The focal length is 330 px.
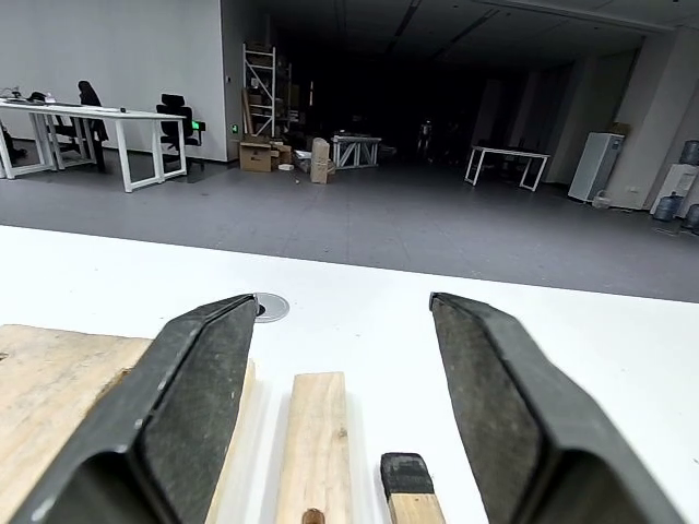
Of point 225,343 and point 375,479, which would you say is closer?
point 225,343

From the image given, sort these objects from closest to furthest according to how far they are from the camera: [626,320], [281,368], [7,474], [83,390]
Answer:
[7,474] → [83,390] → [281,368] → [626,320]

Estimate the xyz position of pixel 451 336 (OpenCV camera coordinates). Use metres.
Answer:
(0.027, 0.014, 0.086)

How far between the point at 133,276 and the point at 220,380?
0.354 metres

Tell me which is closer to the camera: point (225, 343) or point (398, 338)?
point (225, 343)

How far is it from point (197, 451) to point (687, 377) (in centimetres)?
42.9

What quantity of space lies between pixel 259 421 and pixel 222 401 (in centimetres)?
15.6

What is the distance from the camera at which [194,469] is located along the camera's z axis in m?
0.063

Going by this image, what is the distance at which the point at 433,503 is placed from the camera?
171 millimetres

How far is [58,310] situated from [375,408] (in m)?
0.292

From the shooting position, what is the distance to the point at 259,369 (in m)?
0.258

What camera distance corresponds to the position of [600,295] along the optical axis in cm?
45.4

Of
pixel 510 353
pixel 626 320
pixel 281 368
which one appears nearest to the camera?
pixel 510 353

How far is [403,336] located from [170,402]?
0.277 metres

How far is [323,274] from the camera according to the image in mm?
421

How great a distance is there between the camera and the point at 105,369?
20.6 centimetres

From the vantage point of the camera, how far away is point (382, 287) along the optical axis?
1.328ft

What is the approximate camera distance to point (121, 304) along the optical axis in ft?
1.040

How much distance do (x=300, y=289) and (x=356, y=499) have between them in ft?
0.771

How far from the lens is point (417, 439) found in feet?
0.710

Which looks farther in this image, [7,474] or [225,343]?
[7,474]

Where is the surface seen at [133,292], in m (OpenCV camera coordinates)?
(-0.215, 0.010, 0.337)

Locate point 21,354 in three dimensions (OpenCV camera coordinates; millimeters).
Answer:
(-207, 46, 209)
